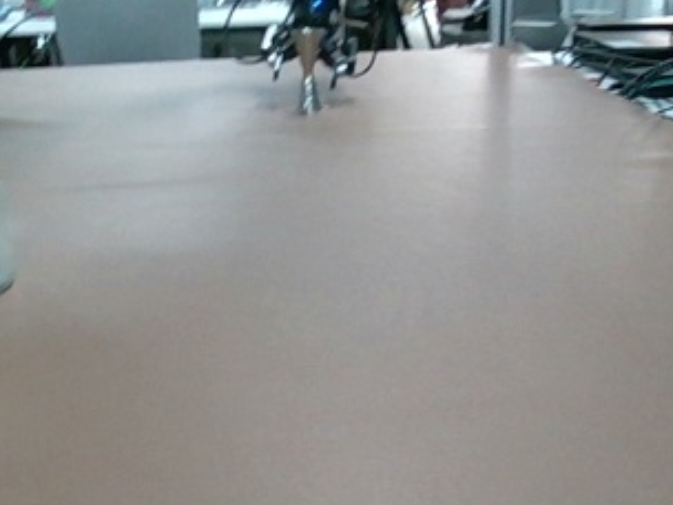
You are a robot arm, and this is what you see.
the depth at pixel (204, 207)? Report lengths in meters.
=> 0.854 m or so.
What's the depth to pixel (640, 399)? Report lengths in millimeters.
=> Its depth is about 500 mm.
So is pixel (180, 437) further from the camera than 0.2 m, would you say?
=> yes
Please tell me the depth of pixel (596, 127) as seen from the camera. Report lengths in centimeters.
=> Roughly 114.9 cm from the viewpoint.
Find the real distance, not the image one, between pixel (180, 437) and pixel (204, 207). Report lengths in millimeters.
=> Around 413 mm, point to point.
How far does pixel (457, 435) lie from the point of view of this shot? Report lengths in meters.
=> I'd estimate 0.470 m.
